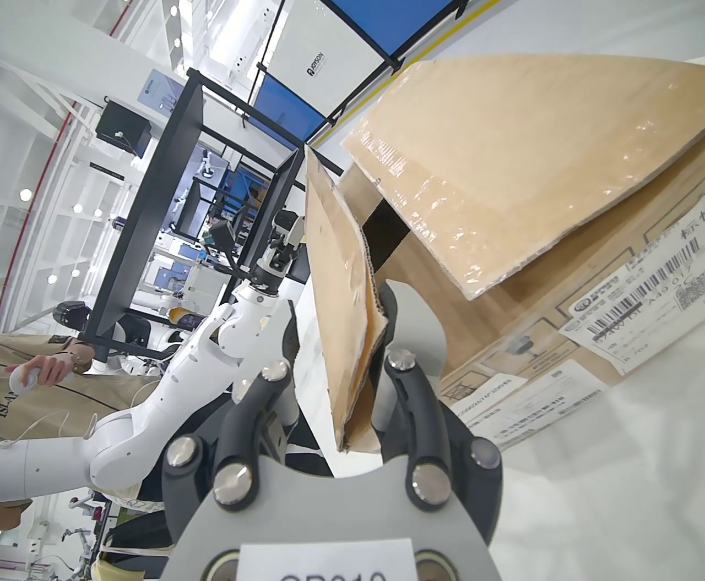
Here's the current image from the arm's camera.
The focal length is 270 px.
- Tell me if point (239, 296) is beyond 0.3m from the camera. Yes or no?
- Yes.
- Find the depth of point (354, 462). No need to be exact.
- It's about 0.4m away.
- How far is point (419, 12) away from point (77, 33)? No need to be exact.
- Roughly 4.1m in a straight line.
- Could you estimate how far point (77, 33) is from the camera? No need to be exact.
- I'd say 2.8m.
- At what distance from the camera does point (413, 25) appear? No need to be exact.
- Depth: 2.0m.
- Which one is deeper in the image, point (289, 44) or point (419, 12)?
- The more distant is point (289, 44).
- Distance between point (289, 44) and point (354, 462) please
No need to be exact.
- The distance is about 3.6m.
